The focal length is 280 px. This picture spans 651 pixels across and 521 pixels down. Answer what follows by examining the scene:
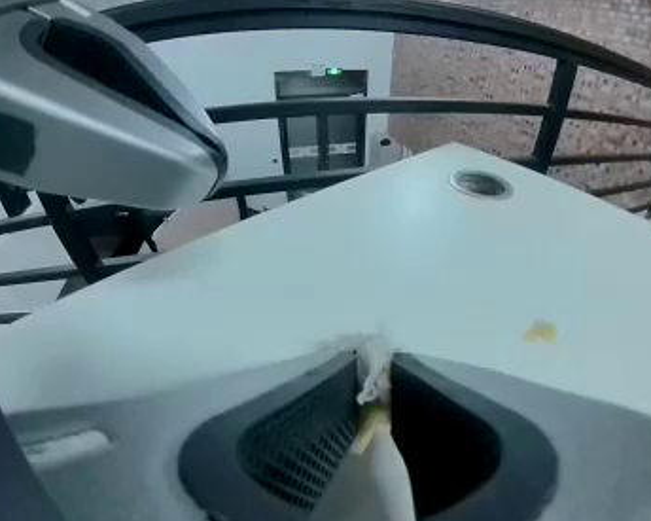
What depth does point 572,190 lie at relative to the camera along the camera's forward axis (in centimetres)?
23.1

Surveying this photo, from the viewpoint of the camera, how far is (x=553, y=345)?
0.118 meters

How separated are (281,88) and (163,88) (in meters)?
6.044

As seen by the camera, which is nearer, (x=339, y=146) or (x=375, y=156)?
(x=375, y=156)

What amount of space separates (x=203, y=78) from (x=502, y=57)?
4879mm

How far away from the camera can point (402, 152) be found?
16.809 ft

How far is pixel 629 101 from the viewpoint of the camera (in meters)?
1.138

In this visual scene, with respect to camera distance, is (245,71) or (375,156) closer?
(245,71)

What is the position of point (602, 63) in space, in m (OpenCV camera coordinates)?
(0.839, -0.586, 0.499)

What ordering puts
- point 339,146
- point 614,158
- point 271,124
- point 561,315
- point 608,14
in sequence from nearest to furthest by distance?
point 561,315 < point 614,158 < point 608,14 < point 271,124 < point 339,146

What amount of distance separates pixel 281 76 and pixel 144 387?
603.3 centimetres

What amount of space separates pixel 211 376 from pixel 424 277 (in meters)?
0.124

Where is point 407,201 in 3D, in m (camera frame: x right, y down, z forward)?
(0.068, -0.048, 0.228)

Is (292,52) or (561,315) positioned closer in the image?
(561,315)

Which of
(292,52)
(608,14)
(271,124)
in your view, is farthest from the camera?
(271,124)

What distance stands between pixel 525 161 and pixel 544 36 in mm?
388

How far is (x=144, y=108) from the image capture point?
83 millimetres

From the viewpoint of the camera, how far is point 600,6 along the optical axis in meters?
1.014

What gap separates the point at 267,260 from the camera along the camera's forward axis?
0.604ft

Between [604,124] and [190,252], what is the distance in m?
2.695

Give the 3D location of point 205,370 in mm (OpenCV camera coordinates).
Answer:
(-56, 51, 130)

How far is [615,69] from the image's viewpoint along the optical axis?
510 mm

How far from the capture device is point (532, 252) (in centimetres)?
16.9
